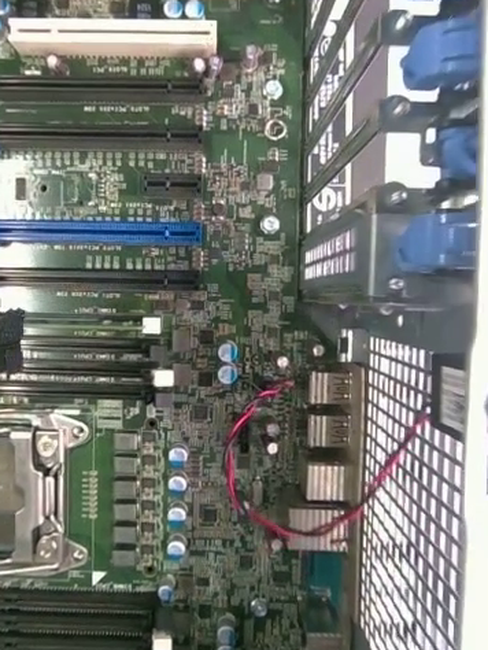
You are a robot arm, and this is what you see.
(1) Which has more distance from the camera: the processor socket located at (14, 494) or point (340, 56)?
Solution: the processor socket located at (14, 494)
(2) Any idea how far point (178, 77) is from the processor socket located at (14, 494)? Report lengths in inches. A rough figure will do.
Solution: roughly 8 in
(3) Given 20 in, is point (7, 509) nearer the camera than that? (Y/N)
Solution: Y
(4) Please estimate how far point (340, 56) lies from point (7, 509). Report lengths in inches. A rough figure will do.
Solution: roughly 9 in
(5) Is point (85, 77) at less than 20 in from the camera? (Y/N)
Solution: Y
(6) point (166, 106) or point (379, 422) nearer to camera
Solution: point (379, 422)
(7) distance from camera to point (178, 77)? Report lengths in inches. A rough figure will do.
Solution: roughly 9 in
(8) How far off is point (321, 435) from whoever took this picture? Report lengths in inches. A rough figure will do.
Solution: roughly 9 in
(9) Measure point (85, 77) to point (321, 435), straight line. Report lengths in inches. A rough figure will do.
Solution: roughly 7 in
